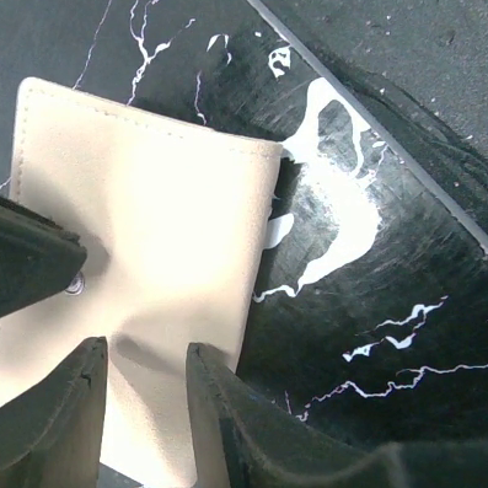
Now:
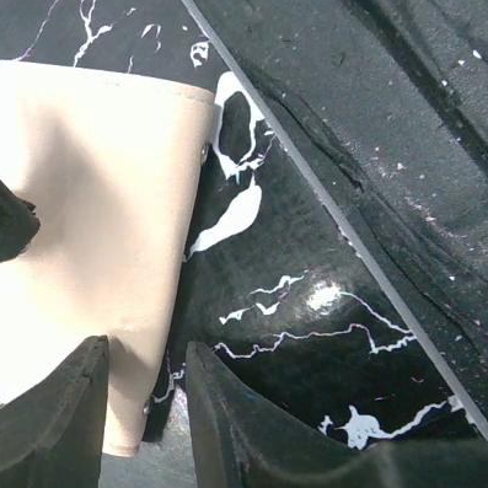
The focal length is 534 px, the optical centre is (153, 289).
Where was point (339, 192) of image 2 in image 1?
[471, 199]
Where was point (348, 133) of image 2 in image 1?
[473, 128]
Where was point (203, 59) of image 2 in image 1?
[285, 67]
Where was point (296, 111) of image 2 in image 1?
[401, 108]
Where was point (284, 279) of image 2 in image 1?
[417, 308]
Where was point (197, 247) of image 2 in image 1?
[306, 280]
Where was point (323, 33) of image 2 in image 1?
[429, 15]
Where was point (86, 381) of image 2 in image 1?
on the gripper
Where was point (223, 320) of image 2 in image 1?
[347, 357]
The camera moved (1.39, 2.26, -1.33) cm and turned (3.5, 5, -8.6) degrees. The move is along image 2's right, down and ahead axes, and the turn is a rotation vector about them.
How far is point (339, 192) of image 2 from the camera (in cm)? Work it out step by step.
Same point in image 1: (471, 199)
Lens distortion: small
Corrected for the turn = (471, 199) rotated by (-3.5, -5, 8.6) degrees = (416, 278)
Disparity in y = 278 - 192 = 86 px
Pixels from centre = 278 - 289 = -11 px
Depth = (focal length * move down - pixels from centre * move ahead) / disparity = (534 * 2.26 - (-11) * (-1.33)) / 86 = (1206.84 - 14.63) / 86 = 1192.21 / 86 = 13.9 cm
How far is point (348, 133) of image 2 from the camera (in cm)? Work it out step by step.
Same point in image 1: (473, 128)
Lens distortion: small
Corrected for the turn = (473, 128) rotated by (-3.5, -5, 8.6) degrees = (426, 213)
Disparity in y = 213 - 133 = 80 px
Pixels from centre = 213 - 289 = -76 px
Depth = (focal length * move down - pixels from centre * move ahead) / disparity = (534 * 2.26 - (-76) * (-1.33)) / 80 = (1206.84 - 101.08) / 80 = 1105.76 / 80 = 13.8 cm
